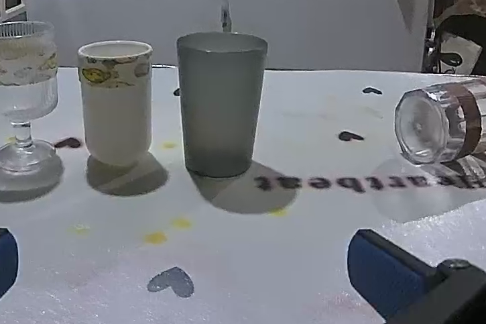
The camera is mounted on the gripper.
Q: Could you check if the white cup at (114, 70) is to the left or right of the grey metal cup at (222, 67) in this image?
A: Left.
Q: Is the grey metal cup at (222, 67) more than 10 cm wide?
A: No.
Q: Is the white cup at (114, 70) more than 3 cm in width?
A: Yes.
